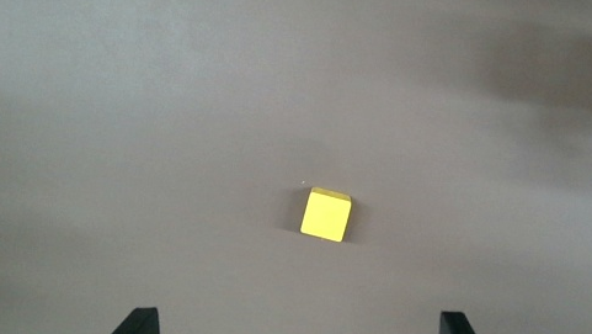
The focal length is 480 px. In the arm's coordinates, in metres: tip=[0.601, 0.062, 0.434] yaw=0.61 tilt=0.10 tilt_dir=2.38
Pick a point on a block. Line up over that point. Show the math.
Block: pixel (326, 216)
Going straight down, the gripper lands at: (330, 192)
Error right in the image ≈ -0.004 m
Error up in the image ≈ -0.024 m
Image right, in the arm's axes = (cos(yaw), sin(yaw)) = (cos(0.61), sin(0.61)) = (0.820, 0.573)
Image up, in the arm's axes = (-sin(yaw), cos(yaw)) = (-0.573, 0.820)
Move = error right × image right + error up × image up = -0.004 × (0.820, 0.573) + (-0.024) × (-0.573, 0.820) = (0.010, -0.022) m
Target = tip + move = (0.601, 0.062) + (0.010, -0.022) = (0.611, 0.040) m
Distance to move = √(0.010² + (-0.022)²) = 0.024 m
Already lined up (within 0.02 m)? 0.024 ≥ 0.02, so no
